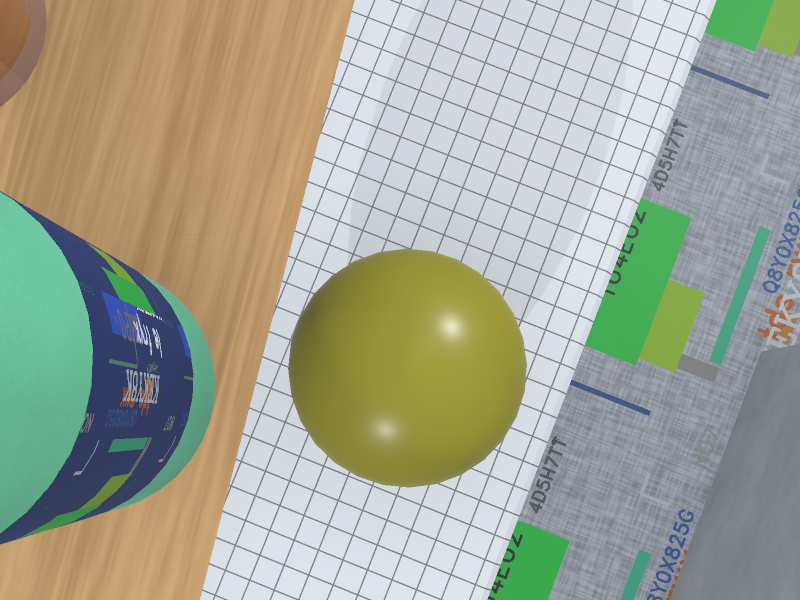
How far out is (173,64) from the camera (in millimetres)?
387

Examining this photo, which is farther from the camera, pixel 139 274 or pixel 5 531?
pixel 139 274

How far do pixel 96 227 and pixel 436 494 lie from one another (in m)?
0.134

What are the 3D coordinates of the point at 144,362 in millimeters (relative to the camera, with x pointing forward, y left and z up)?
(273, 57, -14)

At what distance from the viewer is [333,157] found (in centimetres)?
38.4

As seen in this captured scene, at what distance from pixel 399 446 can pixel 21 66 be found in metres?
0.172

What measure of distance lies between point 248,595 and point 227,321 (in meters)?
0.084

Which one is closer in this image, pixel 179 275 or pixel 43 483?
pixel 43 483

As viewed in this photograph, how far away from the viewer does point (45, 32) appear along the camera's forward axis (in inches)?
15.27

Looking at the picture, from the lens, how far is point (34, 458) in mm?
204

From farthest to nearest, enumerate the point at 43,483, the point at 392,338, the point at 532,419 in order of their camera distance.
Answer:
the point at 532,419, the point at 392,338, the point at 43,483

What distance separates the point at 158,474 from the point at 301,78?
13.3 centimetres

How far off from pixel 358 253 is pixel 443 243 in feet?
0.088

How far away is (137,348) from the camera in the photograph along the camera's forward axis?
0.268 m

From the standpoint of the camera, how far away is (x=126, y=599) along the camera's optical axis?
0.370m

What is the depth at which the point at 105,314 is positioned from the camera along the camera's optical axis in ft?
0.797

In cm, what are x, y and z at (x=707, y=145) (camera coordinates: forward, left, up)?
(129.4, -32.6, 16.4)

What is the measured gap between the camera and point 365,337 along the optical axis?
1.031 ft

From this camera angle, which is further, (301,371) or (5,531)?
(301,371)

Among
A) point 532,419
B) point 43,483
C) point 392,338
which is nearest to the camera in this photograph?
point 43,483

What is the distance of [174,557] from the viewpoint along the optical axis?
37.1 centimetres

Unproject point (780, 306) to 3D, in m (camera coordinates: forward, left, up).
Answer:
(1.277, -0.397, -0.007)

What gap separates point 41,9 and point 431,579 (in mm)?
215
